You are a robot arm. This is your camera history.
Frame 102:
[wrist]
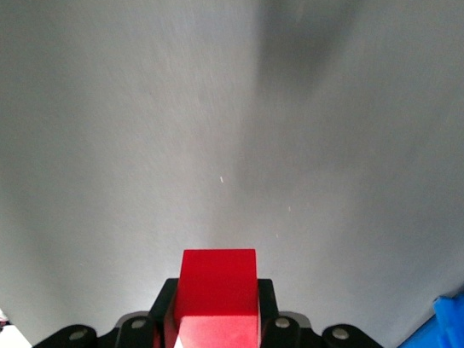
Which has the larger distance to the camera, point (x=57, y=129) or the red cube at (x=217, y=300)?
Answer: point (x=57, y=129)
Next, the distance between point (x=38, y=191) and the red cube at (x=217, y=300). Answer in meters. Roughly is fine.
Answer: 0.25
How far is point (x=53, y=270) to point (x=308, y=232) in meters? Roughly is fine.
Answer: 0.32
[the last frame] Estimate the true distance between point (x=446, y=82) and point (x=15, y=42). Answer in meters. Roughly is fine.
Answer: 0.28
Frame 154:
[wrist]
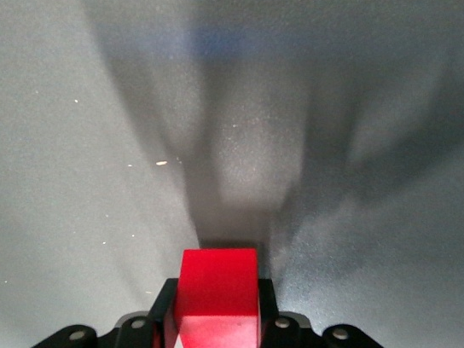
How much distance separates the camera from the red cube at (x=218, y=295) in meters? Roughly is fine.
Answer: 0.13
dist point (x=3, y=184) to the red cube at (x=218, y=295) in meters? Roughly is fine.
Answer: 0.12
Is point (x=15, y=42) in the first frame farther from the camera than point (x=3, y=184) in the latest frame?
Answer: yes
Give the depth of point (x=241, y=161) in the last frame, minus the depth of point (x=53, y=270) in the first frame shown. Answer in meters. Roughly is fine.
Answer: -0.27
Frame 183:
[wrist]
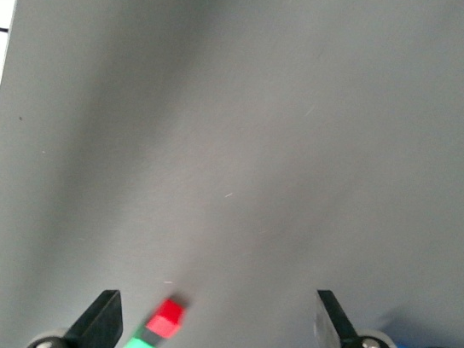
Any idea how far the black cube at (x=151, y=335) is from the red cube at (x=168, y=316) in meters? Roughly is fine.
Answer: 0.06
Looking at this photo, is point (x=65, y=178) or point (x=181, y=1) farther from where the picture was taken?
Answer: point (x=65, y=178)
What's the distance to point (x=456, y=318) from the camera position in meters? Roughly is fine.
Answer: 0.47
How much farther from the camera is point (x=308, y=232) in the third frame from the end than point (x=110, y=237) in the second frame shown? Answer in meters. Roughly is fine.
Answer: 0.15
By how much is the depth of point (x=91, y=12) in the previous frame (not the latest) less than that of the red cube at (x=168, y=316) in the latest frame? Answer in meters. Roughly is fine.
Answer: 0.38
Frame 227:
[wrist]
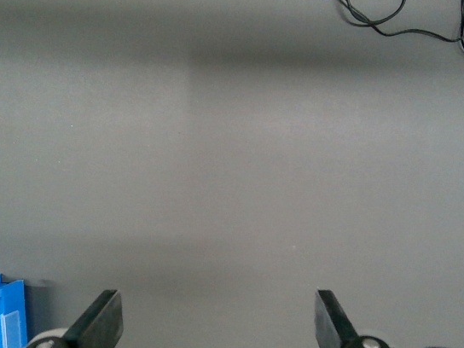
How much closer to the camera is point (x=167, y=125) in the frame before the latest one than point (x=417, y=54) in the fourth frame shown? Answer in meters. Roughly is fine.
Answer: 0.16
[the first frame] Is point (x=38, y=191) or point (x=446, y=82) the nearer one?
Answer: point (x=446, y=82)
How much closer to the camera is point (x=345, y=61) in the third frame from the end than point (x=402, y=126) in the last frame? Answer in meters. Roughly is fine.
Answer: 0.46
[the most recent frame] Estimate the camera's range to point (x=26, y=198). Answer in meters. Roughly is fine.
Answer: 0.62
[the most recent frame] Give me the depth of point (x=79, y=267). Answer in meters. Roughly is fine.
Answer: 0.62
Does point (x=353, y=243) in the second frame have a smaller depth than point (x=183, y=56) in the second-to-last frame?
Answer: yes
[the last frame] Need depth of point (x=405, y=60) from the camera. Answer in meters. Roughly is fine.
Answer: 0.56
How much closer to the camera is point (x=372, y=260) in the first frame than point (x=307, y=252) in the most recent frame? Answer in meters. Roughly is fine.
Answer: 0.24
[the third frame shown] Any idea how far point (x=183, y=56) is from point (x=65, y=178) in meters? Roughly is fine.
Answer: 0.23
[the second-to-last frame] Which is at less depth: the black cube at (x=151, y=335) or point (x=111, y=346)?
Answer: point (x=111, y=346)
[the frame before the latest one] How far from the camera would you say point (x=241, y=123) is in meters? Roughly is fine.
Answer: 0.39
